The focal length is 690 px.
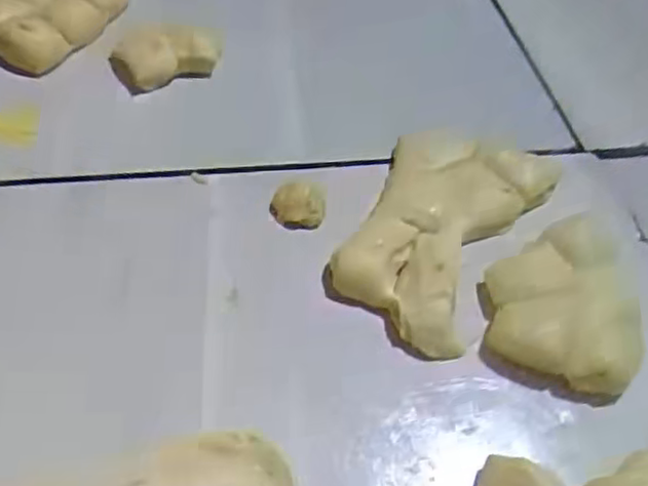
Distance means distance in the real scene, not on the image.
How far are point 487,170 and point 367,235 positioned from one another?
0.101 meters

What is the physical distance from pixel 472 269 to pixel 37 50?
0.357 m

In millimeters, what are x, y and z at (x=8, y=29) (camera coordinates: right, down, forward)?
(-227, -154, 497)

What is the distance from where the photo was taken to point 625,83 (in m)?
0.602

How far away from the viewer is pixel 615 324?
0.384m

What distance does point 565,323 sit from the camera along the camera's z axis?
0.384 m

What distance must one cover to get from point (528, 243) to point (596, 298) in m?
0.057

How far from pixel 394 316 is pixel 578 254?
0.419 feet

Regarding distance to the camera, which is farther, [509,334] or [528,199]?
[528,199]

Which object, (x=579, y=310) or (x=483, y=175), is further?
(x=483, y=175)

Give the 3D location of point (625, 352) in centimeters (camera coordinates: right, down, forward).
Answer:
(16.6, 6.0, 37.5)

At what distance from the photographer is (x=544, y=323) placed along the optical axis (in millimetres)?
385

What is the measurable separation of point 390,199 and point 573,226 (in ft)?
0.392

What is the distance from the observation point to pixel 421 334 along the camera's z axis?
384 millimetres

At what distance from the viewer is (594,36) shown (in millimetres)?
576

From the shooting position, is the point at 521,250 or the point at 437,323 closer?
the point at 437,323

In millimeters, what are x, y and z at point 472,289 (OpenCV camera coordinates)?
(92, 29, 423)

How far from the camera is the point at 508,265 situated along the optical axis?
42.5cm

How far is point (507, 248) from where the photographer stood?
44.2 cm

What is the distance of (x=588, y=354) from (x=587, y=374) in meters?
0.011

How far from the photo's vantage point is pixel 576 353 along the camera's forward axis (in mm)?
375
